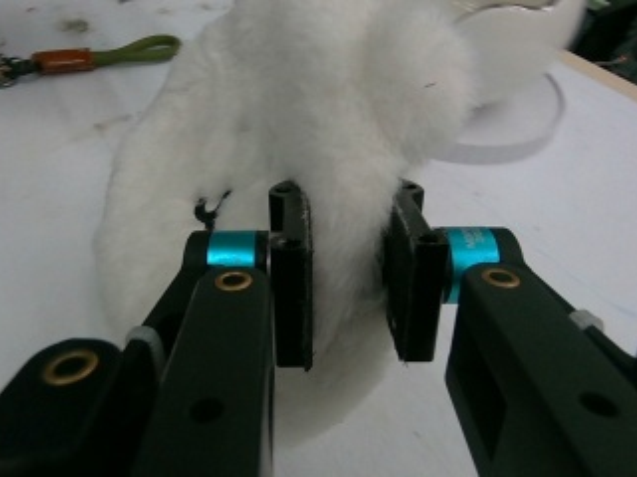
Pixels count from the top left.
I want to know how far pixel (355,175) is from the camera.
10.6 cm.

How far is pixel (355,175) away from pixel (500,167)?
20.2 cm.

the depth at pixel (500,167)?
27.6 cm.

I want to know how far pixel (478,183) is from pixel (64,74).
29.3 cm.

What's nearer the camera in this picture, pixel (576,66) or pixel (64,74)?
Pixel (64,74).

Relative to pixel (424,436), how far back does pixel (478,183) sit?
9.9 cm.

the camera and pixel (8,120) more than 38 cm apart?
No.

